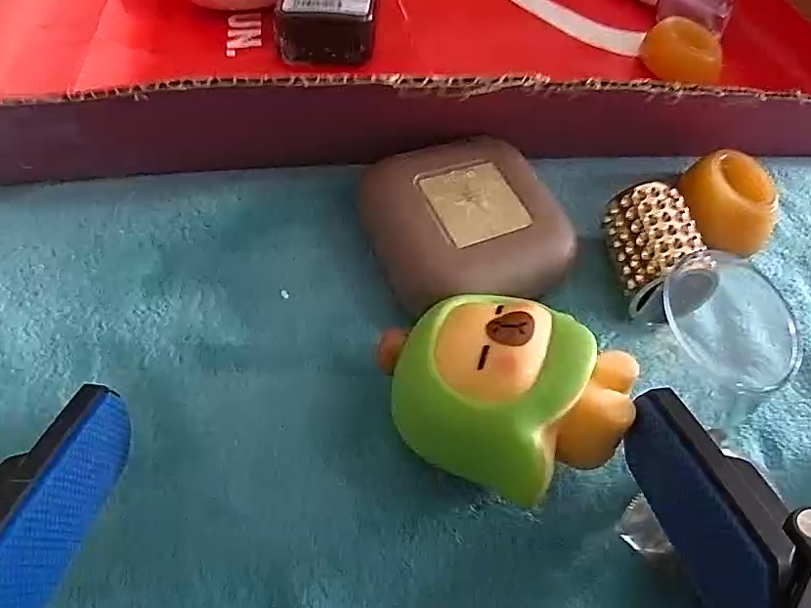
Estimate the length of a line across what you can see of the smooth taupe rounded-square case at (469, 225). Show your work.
Real size ≈ 4.9 cm
Edges: (373, 247), (558, 206)
Size in the image = √((558 - 373)² + (247 - 206)²) = 189 px
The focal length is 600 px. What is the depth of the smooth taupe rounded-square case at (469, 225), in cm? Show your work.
Depth = focal length · real size / size in the image = 600 · 4.9 / 189 = 15.6 cm
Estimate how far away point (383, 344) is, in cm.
13.0
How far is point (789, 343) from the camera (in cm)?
14.8
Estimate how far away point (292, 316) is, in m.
0.143
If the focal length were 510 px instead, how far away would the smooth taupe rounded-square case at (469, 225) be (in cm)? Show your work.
Depth = focal length · real size / size in the image = 510 · 4.9 / 189 = 13.2 cm
